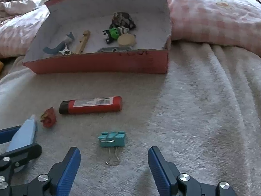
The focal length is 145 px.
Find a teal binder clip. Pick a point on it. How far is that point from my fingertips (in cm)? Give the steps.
Where the fingertips would meet: pixel (115, 152), depth ≈ 12.9 cm
Teal binder clip: pixel (112, 139), depth ≈ 14.0 cm
Forward = object depth - fingertip depth = 14.0 - 12.9 = 1.1 cm
Right of the fingertips ≈ -0.3 cm
Down from the fingertips ≈ -1.0 cm
Total distance = √(forward² + right² + down²) = √(1.1² + (-0.3)² + (-1.0)²) = 1.5 cm
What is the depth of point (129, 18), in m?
0.230
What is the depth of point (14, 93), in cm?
26.0
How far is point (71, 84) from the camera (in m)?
0.226
